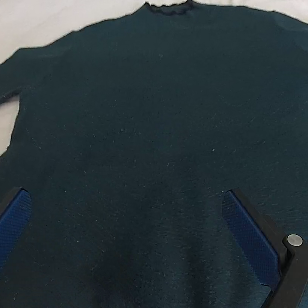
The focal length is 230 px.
> What's the camera depth reading for the point at (187, 40), in centimetres?
Around 32.3 cm.
> Please report the distance between the lens and the point at (100, 160). Give it in centimetres.
Around 24.4 cm.
> What's the depth to the dark green sweater at pixel (171, 137), in centimetres?
Around 24.6 cm.
> Find the real distance, not the image one, between the dark green sweater at pixel (171, 137) and the point at (262, 25). Give it in centimetres.
Around 26.8 cm.
> Tell me how far into the scene the point at (17, 22) sits, measured from the camera. Give it in centimetres.
Around 50.0 cm.
> How far is the point at (14, 53) located from the point at (17, 22), in centimetres?
Around 24.0 cm.
> Measure how far the point at (100, 160) and the point at (169, 33) are from each other. Give it in centimetres.
Around 23.6 cm.
> what depth is the point at (209, 138) at
Give it in centimetres.
Around 24.0 cm.
